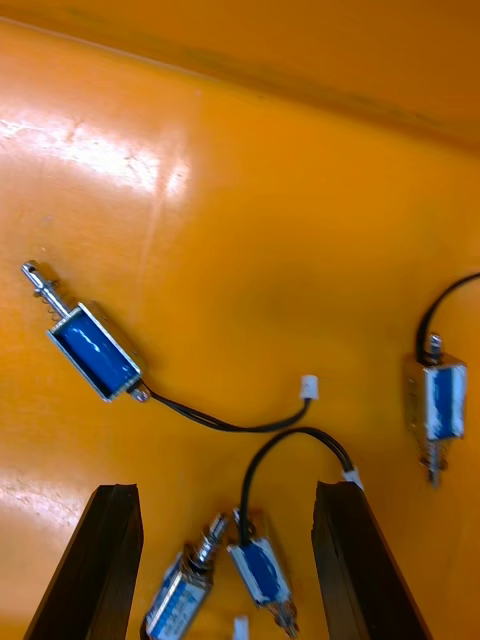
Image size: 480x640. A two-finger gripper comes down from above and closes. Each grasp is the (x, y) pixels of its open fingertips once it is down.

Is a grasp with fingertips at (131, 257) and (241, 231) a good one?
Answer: No

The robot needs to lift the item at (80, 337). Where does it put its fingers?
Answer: [[39, 358], [125, 286]]

